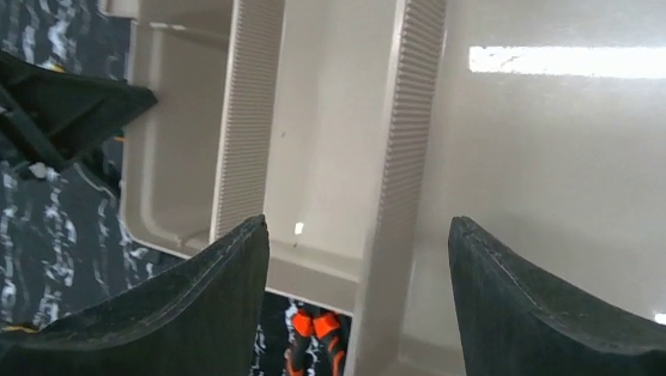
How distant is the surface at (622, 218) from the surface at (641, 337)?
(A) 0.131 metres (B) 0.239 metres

(A) 0.131 metres

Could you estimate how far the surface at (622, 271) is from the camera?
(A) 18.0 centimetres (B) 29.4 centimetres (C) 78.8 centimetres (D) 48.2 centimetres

(A) 18.0 centimetres

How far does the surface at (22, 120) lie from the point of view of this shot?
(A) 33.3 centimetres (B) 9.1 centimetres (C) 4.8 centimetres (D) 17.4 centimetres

(A) 33.3 centimetres

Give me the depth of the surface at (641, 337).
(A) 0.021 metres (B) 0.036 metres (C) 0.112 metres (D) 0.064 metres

(D) 0.064 metres

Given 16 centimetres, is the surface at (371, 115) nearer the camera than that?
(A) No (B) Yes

(A) No

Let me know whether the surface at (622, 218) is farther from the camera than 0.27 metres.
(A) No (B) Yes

(A) No

